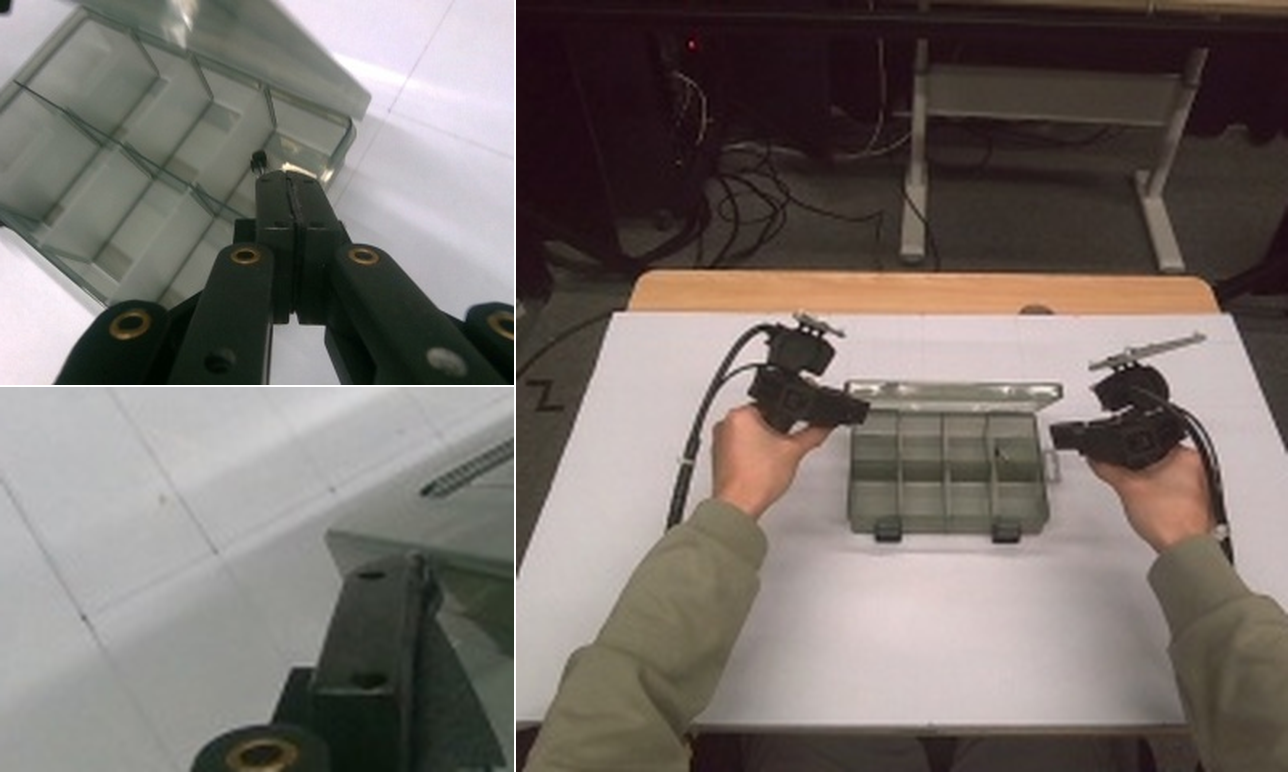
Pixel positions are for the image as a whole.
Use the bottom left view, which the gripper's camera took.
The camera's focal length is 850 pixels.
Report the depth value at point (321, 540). 0.241 m
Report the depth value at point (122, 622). 0.215 m
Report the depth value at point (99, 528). 0.226 m
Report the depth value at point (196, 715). 0.209 m
